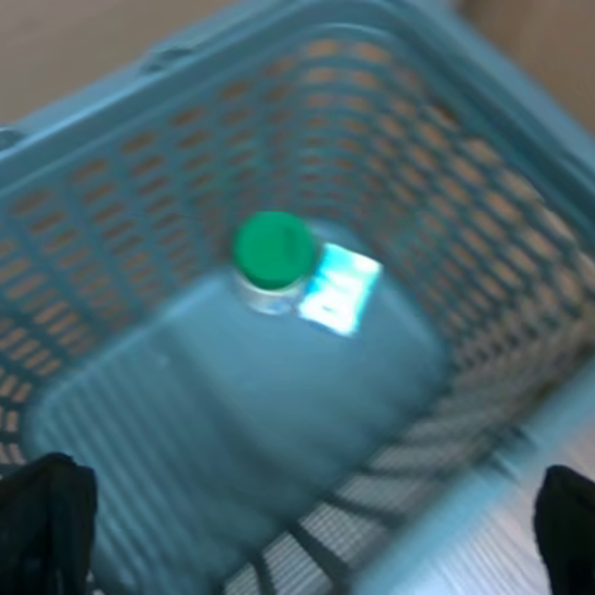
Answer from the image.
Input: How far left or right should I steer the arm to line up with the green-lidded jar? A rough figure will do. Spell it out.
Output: Twenty-eight millimetres to the left.
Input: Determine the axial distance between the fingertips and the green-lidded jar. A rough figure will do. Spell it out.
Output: Three hundred sixty-two millimetres.
